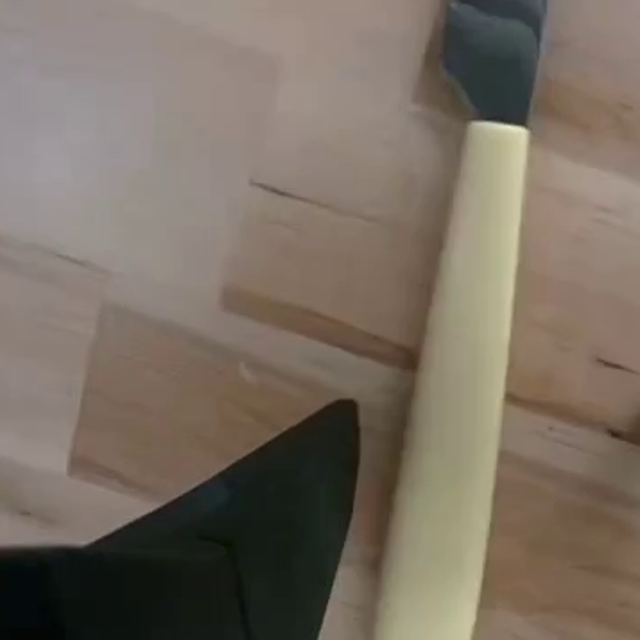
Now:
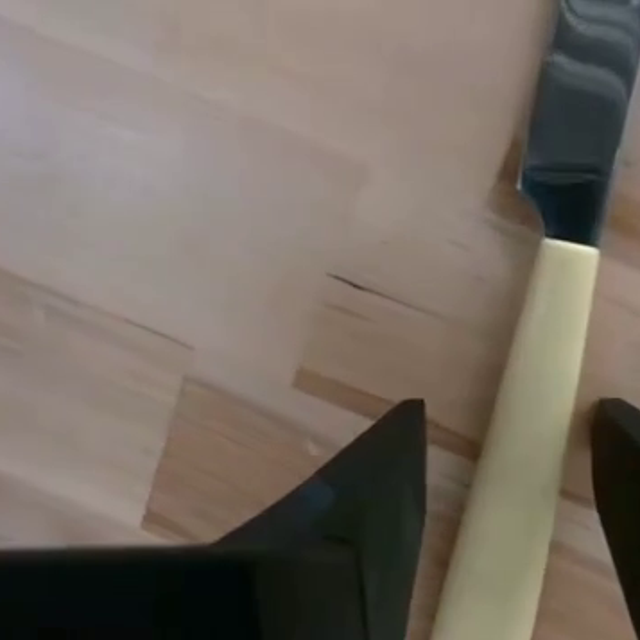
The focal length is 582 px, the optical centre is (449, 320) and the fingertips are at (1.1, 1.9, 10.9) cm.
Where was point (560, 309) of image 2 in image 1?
[490, 198]
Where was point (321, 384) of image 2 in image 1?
[252, 303]
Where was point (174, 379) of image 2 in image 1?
[91, 308]
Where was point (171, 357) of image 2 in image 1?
[85, 284]
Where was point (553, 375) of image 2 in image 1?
[487, 271]
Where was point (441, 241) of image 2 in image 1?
[369, 140]
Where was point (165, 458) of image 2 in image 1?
[88, 397]
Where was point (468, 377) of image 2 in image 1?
[403, 283]
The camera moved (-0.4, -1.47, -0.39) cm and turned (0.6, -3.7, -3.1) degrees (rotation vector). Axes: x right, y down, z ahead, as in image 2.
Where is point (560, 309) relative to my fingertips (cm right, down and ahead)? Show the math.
Match in image 1: (490, 198)
Lens distortion: small
With the camera's turn undone = (490, 198) rotated by (-0.6, 3.7, 3.1) degrees = (534, 207)
Disparity in y = 207 − 309 = -102 px
Pixels from centre = 207 − 320 = -113 px
Depth = (focal length × move down − pixels from centre × move ahead) ÷ disparity = (582 × (-1.47) − (-113) × (-0.39)) ÷ (-102) = (-855.54 − 44.07) ÷ (-102) = -899.61 ÷ (-102) = 8.8 cm
Right of the camera = (x − centre x) × depth ÷ focal length = (560 − 449) × 8.8 ÷ 582 = 1.7 cm
Down from the camera = (y − centre y) × depth ÷ focal length = (309 − 320) × 8.8 ÷ 582 = -0.2 cm
From the fingertips = (right, down, depth) − fingertips = (1.7, -0.2, 8.8) − (1.1, 1.9, 10.9) = (0.6, -2.1, -2.1) cm
Between the fingers? no
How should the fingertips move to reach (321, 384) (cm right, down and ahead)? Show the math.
Match in image 1: (252, 303)
Lens distortion: small
With the camera's turn undone = (252, 303) rotated by (-0.6, 3.7, 3.1) degrees = (294, 300)
Disparity in y = 300 − 384 = -84 px
Pixels from centre = 300 − 320 = -20 px
Depth = (focal length × move down − pixels from centre × move ahead) ÷ disparity = (582 × (-1.47) − (-20) × (-0.39)) ÷ (-84) = (-855.54 − 7.8) ÷ (-84) = -863.34 ÷ (-84) = 10.3 cm
Right of the camera = (x − centre x) × depth ÷ focal length = (321 − 449) × 10.3 ÷ 582 = -2.3 cm
Down from the camera = (y − centre y) × depth ÷ focal length = (384 − 320) × 10.3 ÷ 582 = 1.1 cm
From the fingertips = (right, down, depth) − fingertips = (-2.3, 1.1, 10.3) − (1.1, 1.9, 10.9) = (-3.4, -0.8, -0.6) cm
Between the fingers? maybe
